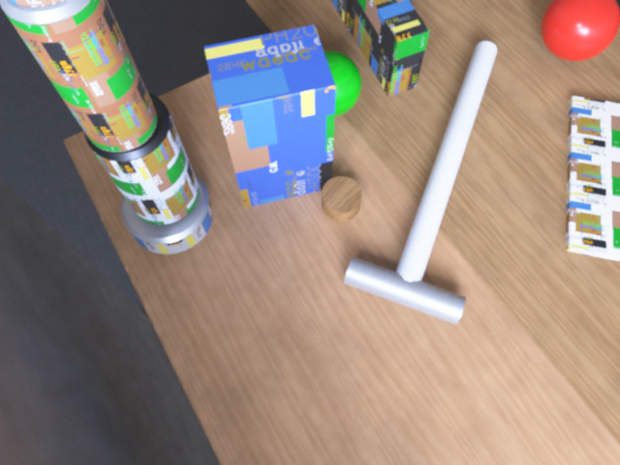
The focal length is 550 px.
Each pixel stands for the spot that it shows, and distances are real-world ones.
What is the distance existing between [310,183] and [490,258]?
193 millimetres

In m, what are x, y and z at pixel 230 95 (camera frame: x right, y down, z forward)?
(-0.062, -0.106, 0.425)

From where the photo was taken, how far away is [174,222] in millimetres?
521

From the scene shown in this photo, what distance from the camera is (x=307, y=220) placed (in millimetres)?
563

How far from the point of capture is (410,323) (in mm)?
518

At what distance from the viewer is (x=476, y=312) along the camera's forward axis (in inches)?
20.51

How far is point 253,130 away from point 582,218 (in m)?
0.34

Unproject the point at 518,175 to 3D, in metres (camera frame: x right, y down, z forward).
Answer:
(0.220, -0.060, 0.579)

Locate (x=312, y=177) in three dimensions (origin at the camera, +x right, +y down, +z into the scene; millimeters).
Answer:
(2, -54, 547)

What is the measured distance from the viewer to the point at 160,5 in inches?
61.52

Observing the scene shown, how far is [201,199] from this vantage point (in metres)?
0.54

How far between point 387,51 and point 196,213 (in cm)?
26.1

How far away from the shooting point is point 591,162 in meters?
0.57

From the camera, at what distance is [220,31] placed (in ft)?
4.99

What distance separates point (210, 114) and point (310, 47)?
208 millimetres

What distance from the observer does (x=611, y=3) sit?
583mm
